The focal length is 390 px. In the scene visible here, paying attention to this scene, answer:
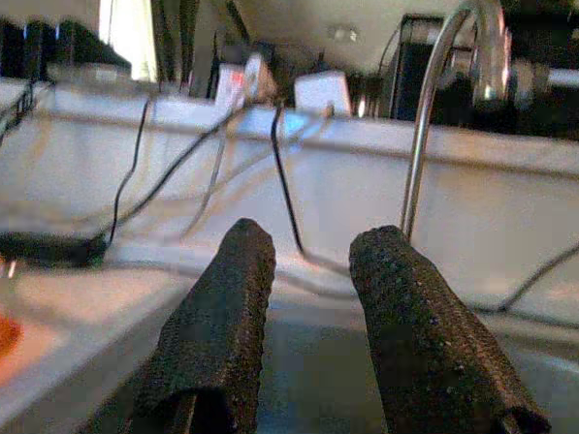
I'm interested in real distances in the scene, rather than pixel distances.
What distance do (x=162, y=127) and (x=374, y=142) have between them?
11.23 inches

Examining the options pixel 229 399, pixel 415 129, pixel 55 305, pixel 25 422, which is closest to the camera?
pixel 229 399

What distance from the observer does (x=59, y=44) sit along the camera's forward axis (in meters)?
0.59

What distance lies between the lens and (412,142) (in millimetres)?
465

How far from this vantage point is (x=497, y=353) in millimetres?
62

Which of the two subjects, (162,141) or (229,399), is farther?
(162,141)

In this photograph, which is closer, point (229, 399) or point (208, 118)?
point (229, 399)

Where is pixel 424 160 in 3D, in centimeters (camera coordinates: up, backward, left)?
(7.3, -50.1, -17.5)

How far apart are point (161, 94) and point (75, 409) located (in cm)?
39.8

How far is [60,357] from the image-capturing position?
0.30 m

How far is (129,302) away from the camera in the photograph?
16.84 inches

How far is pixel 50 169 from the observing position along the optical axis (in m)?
0.56

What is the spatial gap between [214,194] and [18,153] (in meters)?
0.31

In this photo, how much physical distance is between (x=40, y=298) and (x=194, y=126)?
27.0cm

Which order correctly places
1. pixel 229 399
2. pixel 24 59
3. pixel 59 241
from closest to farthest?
pixel 229 399
pixel 59 241
pixel 24 59

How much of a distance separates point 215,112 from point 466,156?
0.33m

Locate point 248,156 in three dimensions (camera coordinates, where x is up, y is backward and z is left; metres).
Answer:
(0.083, -0.528, 0.056)

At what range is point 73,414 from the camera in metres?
0.23

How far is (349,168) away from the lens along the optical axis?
522 millimetres

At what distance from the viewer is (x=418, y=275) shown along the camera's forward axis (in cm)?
7.7

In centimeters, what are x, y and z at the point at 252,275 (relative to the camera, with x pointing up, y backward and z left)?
(-1.2, -7.8, 0.8)

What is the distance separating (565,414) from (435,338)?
0.47 meters

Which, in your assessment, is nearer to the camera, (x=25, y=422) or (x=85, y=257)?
(x=25, y=422)
